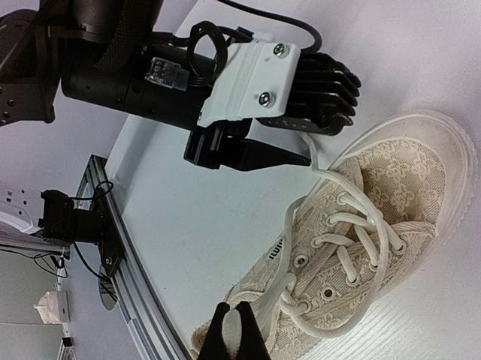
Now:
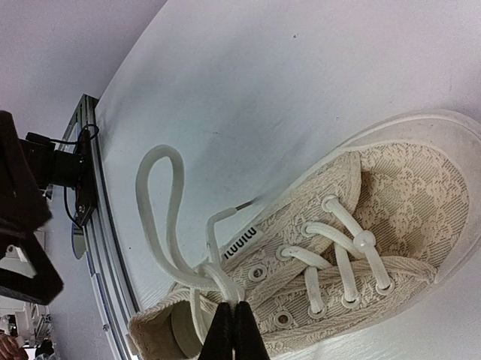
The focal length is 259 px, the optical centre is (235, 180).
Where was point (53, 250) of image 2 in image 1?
[79, 308]
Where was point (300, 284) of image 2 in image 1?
[335, 261]
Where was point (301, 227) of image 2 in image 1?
[325, 221]
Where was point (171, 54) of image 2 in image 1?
hidden
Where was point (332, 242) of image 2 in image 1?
[351, 224]
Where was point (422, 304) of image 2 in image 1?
[435, 266]
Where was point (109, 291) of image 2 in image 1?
[148, 332]
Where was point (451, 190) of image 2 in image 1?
[428, 165]
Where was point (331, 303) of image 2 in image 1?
[362, 270]
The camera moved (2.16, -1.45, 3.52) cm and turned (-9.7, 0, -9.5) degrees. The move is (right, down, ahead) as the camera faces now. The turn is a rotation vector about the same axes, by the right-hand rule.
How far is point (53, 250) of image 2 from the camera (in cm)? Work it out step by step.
Same point in image 1: (79, 308)
Lens distortion: too large to triangulate
Estimated depth ≈ 54.1 cm
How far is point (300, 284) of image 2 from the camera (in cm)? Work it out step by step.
Same point in image 1: (335, 261)
Lens distortion: too large to triangulate
Estimated depth ≈ 10.5 cm
